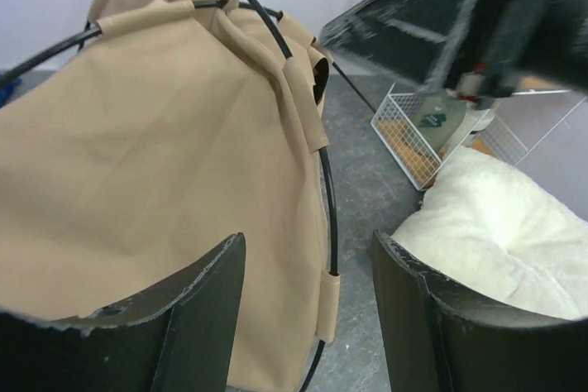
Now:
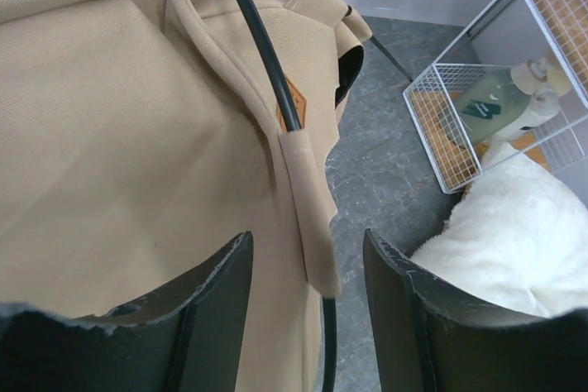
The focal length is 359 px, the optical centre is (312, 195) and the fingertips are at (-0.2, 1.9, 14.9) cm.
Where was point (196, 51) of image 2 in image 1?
[232, 45]
